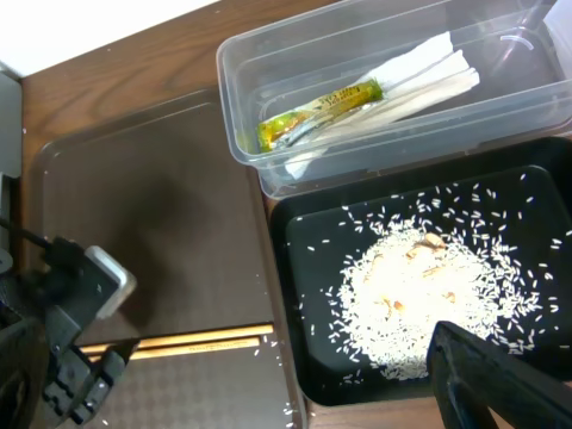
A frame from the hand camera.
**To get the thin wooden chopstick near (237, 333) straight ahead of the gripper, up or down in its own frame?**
down

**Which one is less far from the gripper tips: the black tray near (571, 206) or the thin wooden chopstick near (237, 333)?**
thin wooden chopstick

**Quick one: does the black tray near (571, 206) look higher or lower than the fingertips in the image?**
higher

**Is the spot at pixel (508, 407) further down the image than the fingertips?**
yes

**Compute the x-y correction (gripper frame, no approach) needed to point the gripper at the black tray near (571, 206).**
0.296 m right, then 0.064 m down

